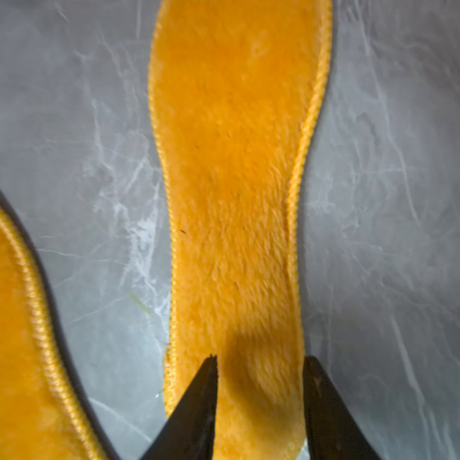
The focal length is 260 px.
Laterally, the fuzzy orange insole @ x=239, y=68 lies away from the gripper tips by 0.010 m to the left.
The up/down offset of the fuzzy orange insole @ x=239, y=68 from the tool axis, in the gripper frame, is 0.095 m up.
The camera sees the fuzzy orange insole @ x=239, y=68 at a depth of 0.110 m.
